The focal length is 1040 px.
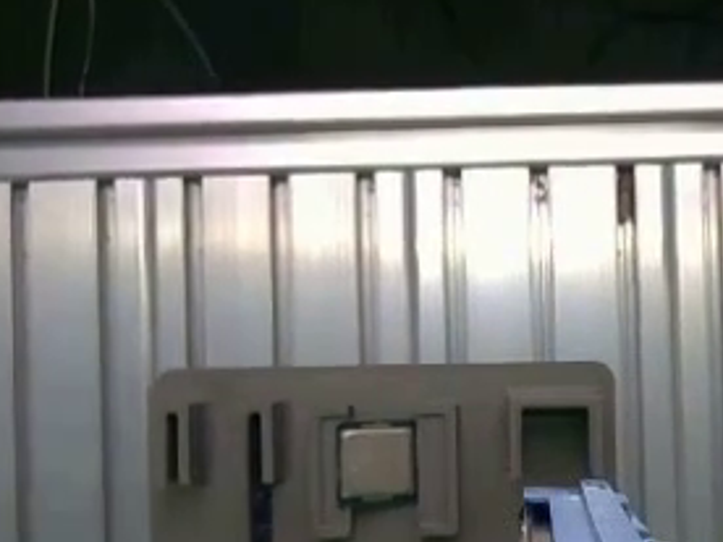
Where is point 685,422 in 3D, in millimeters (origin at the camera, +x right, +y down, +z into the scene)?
(148, 70, 460)

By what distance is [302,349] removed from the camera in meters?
0.489

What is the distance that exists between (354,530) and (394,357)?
80 mm

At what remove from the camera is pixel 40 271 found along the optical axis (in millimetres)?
509

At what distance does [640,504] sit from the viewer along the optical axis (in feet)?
1.505

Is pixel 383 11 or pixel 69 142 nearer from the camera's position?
pixel 69 142

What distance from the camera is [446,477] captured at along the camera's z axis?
457 millimetres

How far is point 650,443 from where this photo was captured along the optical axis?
461mm

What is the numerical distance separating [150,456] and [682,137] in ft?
0.920

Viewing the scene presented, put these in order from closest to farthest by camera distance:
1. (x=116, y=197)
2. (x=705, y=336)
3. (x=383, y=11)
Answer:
(x=705, y=336) < (x=116, y=197) < (x=383, y=11)

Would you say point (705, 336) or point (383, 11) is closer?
point (705, 336)

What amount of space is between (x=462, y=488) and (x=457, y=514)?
0.50 inches

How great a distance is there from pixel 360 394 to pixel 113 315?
12.1 cm

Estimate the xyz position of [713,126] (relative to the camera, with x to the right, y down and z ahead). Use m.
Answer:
(0.163, -0.068, 0.470)

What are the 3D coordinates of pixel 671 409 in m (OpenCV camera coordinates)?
(0.142, 0.064, 0.461)

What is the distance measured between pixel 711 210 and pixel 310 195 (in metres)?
0.186

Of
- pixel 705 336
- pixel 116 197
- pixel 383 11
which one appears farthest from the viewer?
pixel 383 11

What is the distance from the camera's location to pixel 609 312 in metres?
0.469

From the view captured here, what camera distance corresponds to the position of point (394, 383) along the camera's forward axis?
0.471 m

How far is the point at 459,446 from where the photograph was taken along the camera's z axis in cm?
46.4

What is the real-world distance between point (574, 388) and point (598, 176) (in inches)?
4.01

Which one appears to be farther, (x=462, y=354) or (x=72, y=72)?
(x=72, y=72)

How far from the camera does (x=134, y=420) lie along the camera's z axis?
49.8 centimetres
